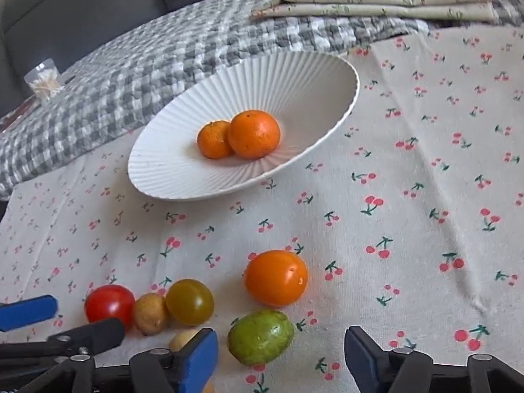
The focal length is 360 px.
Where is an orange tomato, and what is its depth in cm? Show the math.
Pixel: (275, 277)
Opposite edges: (243, 279), (308, 279)
Span in the image = 308 - 243 = 65 px
True span ≈ 3.7 cm
Depth = focal length × true span / span in the image = 360 × 3.7 / 65 = 20.5 cm
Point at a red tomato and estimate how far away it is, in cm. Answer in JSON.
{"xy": [110, 304], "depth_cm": 22.2}
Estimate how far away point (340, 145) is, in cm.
28.3
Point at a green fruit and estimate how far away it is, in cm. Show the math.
Pixel: (261, 336)
Opposite edges: (231, 353), (289, 320)
Span in the image = √((289 - 231)² + (353 - 320)²) = 67 px
True span ≈ 3.5 cm
Depth = focal length × true span / span in the image = 360 × 3.5 / 67 = 18.8 cm
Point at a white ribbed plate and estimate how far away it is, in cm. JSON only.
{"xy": [321, 82], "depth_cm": 30.3}
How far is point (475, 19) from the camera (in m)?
0.309
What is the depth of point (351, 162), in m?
0.266
